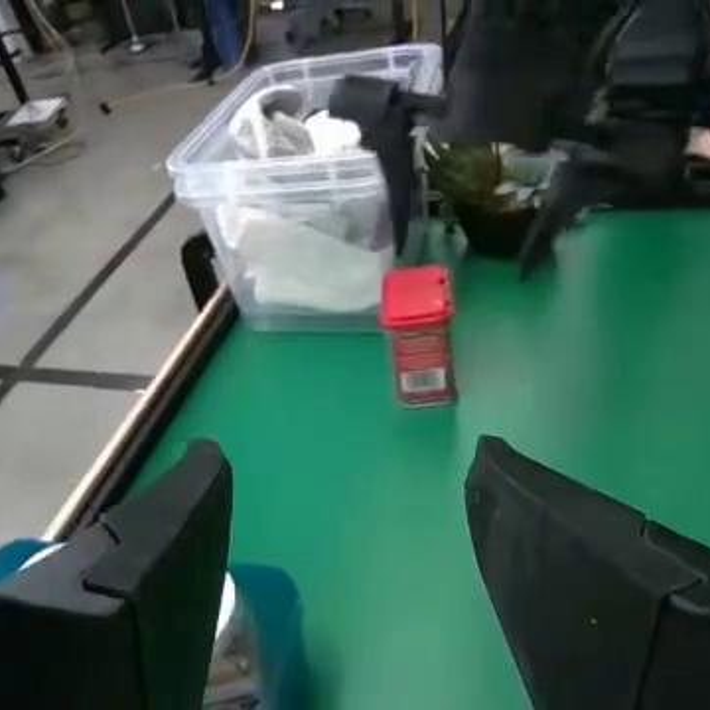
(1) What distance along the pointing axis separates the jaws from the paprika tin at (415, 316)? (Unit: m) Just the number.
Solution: 0.327
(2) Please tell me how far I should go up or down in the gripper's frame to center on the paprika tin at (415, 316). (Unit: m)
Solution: 0.065 down
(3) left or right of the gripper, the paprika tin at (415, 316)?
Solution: right
